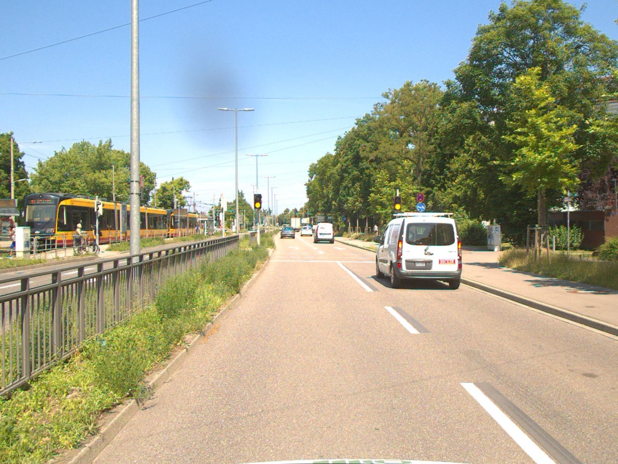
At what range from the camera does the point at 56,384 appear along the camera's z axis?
529 centimetres

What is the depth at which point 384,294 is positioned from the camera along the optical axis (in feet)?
46.7

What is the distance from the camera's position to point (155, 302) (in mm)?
10264

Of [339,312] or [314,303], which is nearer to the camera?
[339,312]

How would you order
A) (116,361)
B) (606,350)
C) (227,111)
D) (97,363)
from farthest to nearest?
1. (227,111)
2. (606,350)
3. (97,363)
4. (116,361)

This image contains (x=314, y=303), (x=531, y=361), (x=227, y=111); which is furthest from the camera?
(x=227, y=111)

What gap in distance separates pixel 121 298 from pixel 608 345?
641 cm

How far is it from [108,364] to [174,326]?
2458mm

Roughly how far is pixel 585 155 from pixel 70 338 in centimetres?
3318

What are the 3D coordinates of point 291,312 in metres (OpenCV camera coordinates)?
(-0.31, 1.37, 11.24)

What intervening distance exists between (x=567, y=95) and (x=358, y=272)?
19024 mm

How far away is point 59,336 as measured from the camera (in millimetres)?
5945

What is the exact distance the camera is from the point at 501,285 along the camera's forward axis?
15236mm

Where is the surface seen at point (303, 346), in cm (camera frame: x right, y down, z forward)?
(-7, 139, 798)

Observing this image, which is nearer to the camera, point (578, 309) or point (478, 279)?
point (578, 309)

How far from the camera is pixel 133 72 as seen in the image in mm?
10767

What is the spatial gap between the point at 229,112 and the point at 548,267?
26.9 meters

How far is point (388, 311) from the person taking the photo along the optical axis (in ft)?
37.0

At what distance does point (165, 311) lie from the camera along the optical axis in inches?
340

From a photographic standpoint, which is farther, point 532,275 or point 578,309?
point 532,275

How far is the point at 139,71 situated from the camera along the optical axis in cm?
1077

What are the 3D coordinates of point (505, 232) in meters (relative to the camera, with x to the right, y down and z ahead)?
(11.63, 0.06, 36.67)

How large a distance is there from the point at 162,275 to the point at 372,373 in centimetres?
569
